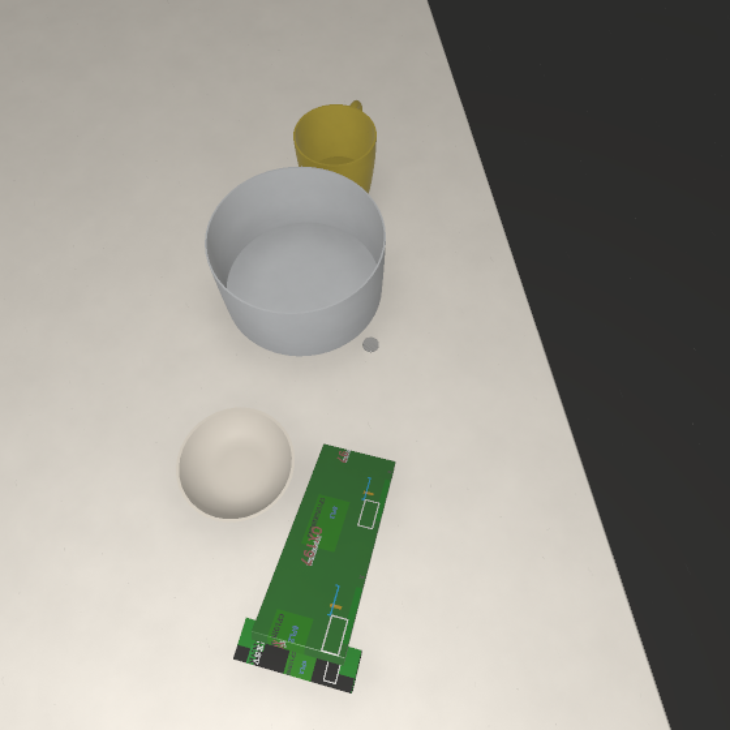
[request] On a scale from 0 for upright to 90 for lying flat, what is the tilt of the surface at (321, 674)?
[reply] roughly 90°
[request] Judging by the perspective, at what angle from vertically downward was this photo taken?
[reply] roughly 25°
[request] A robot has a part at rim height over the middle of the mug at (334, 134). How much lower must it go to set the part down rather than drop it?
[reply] roughly 8 cm
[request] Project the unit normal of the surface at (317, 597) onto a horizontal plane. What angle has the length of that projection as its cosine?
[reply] roughly 67°
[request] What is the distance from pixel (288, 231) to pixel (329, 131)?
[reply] roughly 14 cm
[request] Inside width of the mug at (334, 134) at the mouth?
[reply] roughly 9 cm
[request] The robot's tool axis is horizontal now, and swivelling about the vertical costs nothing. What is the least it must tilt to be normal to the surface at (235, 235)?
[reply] roughly 1°
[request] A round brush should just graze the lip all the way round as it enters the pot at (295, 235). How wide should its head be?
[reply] roughly 19 cm
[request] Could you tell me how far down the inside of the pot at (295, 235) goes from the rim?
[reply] roughly 9 cm
